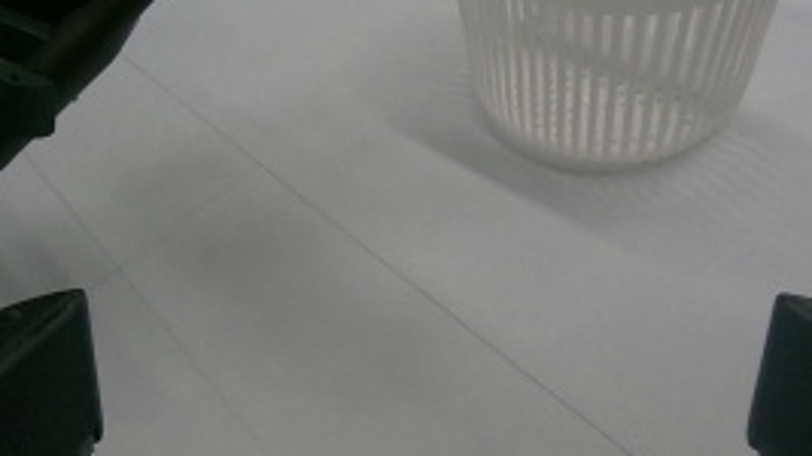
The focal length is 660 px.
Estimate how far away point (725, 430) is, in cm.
22.2
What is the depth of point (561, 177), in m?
0.304
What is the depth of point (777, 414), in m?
0.087
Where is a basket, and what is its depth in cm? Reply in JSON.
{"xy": [618, 1], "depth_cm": 22.8}
